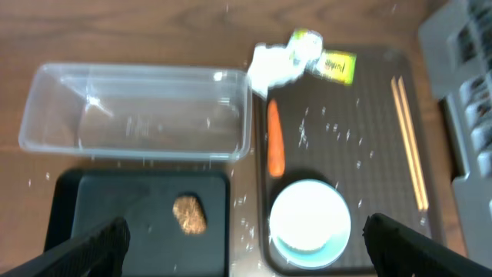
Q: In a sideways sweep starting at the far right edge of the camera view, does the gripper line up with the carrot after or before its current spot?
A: before
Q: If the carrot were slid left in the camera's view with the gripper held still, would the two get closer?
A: yes
